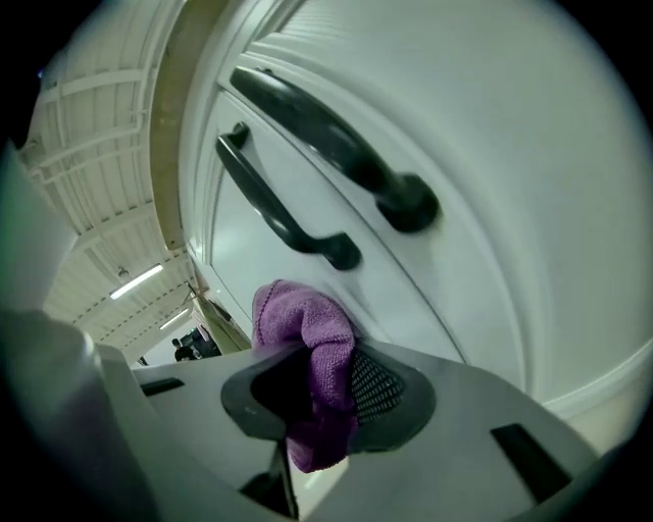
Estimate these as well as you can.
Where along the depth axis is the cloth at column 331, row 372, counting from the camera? Roughly 3.1 inches
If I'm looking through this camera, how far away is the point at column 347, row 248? Roughly 2.6 inches
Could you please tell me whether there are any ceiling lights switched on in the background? Yes, there are lit ceiling lights in the background.
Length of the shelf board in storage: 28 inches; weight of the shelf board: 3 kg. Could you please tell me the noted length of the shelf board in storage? The shelf board in storage is noted as 28 inches long.
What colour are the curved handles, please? The curved handles are black.
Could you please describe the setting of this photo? Indoors, in front of white cabinet doors
